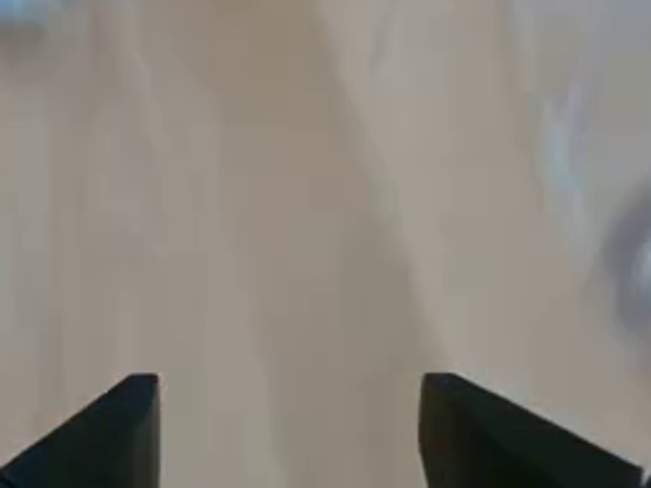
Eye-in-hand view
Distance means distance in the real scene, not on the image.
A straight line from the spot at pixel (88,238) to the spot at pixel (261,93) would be 8.0 cm long.
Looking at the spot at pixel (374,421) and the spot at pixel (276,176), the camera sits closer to the spot at pixel (374,421).
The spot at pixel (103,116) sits 28.6 cm from the camera.
